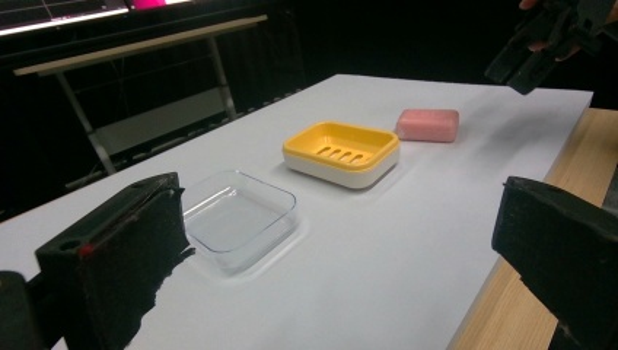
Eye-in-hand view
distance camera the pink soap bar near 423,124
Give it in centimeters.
41.5 centimeters
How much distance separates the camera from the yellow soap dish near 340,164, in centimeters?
34.3 centimeters
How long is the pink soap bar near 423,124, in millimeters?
76 millimeters
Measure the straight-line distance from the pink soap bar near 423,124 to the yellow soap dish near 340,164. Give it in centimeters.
14.7 centimeters
